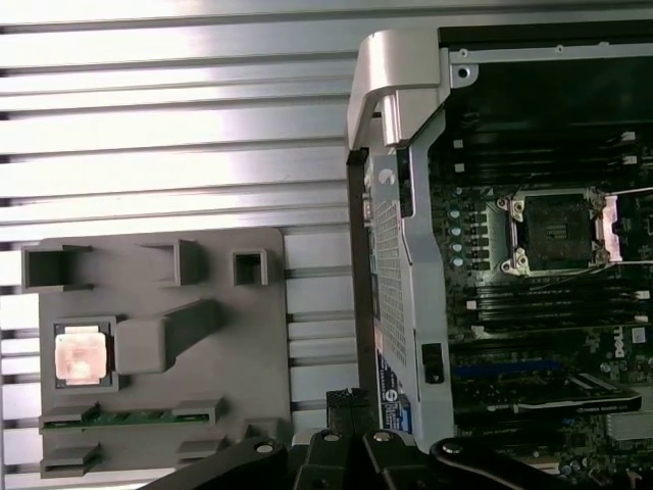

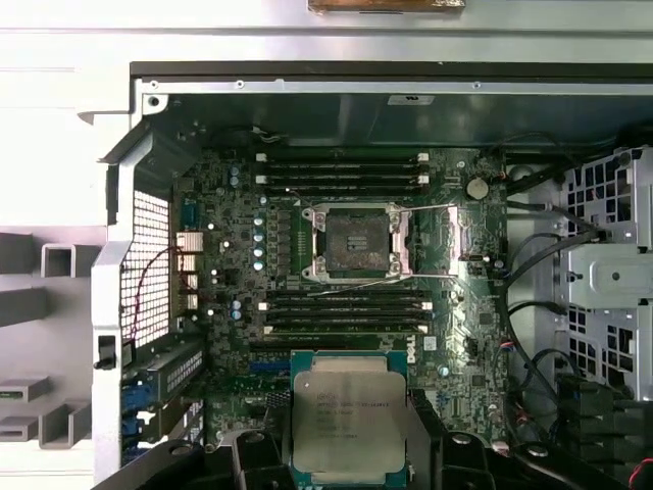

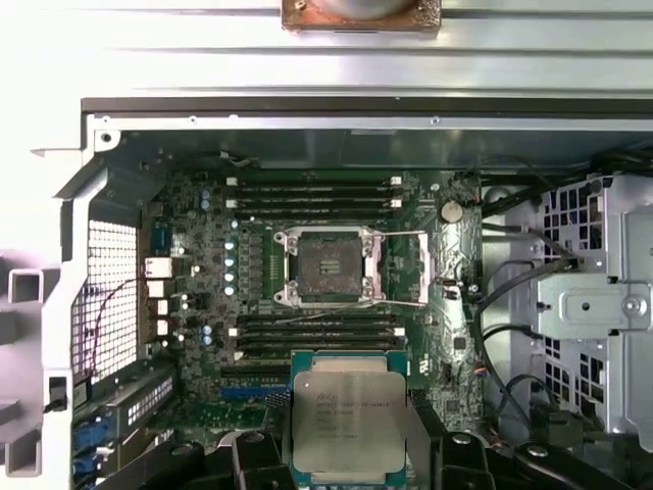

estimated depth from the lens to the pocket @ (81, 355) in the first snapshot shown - 34.1 cm
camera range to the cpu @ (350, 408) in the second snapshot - 15.2 cm
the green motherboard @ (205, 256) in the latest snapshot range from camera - 37.6 cm
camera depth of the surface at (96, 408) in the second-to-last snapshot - 22.8 cm
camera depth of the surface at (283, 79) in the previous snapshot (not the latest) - 23.3 cm
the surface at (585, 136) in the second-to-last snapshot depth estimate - 34.7 cm
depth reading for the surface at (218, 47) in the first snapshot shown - 37.3 cm
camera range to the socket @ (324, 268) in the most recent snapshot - 37.5 cm
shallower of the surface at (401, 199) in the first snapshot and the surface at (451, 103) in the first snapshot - the surface at (401, 199) in the first snapshot
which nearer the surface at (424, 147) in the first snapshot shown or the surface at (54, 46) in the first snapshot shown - the surface at (424, 147) in the first snapshot shown
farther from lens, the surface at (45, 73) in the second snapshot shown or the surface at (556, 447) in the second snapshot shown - the surface at (45, 73) in the second snapshot shown
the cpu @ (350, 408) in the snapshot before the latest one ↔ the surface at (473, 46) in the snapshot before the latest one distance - 39.7 cm
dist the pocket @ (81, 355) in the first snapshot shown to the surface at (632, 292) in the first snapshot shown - 47.3 cm
